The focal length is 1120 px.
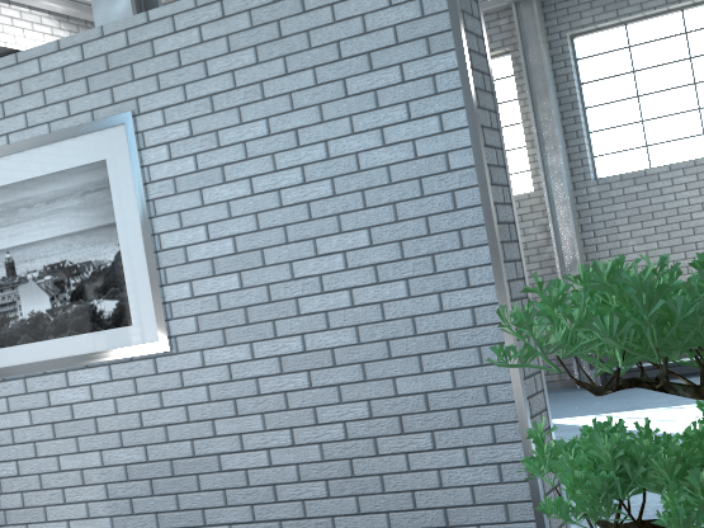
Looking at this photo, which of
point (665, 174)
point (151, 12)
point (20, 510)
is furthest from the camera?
point (665, 174)

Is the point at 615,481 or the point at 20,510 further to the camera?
the point at 20,510

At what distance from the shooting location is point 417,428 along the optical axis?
4.21 meters

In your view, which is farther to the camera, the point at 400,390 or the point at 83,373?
the point at 83,373

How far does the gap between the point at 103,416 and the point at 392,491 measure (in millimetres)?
1358

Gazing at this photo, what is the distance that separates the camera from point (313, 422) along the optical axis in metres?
4.39

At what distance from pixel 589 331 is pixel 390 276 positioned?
352 cm

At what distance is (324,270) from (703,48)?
773cm

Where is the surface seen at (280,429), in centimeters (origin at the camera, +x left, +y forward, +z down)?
(28, 445, 66)

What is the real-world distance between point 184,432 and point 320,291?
87cm

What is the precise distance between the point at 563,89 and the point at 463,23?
741cm

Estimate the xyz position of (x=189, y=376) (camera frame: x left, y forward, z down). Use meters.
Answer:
(0.67, 4.62, 0.46)

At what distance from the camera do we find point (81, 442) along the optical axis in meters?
4.87

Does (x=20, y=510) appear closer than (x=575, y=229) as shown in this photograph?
Yes

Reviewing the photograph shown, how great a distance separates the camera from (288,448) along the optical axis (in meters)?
4.44

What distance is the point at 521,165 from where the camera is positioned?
38.4 ft

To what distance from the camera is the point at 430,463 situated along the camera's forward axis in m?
4.19

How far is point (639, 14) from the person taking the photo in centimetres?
1099

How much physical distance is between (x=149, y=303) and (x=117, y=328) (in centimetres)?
20

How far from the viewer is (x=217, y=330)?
180 inches

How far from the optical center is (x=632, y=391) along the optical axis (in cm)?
1009

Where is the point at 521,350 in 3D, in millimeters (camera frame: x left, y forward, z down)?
(-107, 708, 55)

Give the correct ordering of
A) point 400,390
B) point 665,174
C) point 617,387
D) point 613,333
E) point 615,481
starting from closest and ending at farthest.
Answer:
point 613,333 → point 617,387 → point 615,481 → point 400,390 → point 665,174
